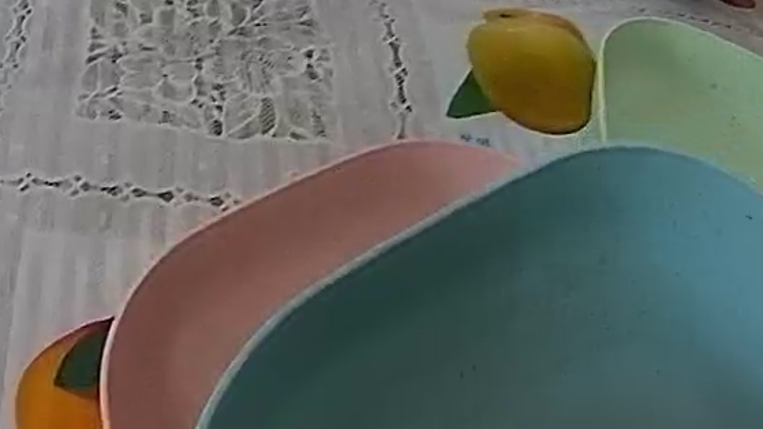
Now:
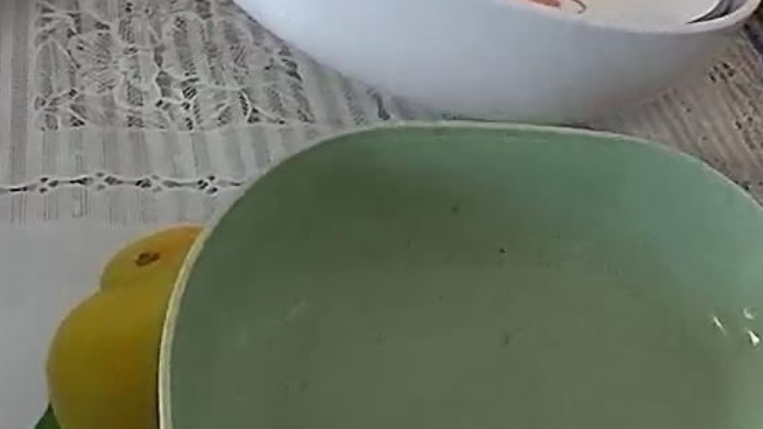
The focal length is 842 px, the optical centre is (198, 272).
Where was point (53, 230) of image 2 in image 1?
out of view
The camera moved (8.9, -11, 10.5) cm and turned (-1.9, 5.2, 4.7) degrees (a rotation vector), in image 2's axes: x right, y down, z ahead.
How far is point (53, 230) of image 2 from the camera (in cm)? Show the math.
Match in image 1: out of view, so can't triangulate
Depth ≈ 19.5 cm
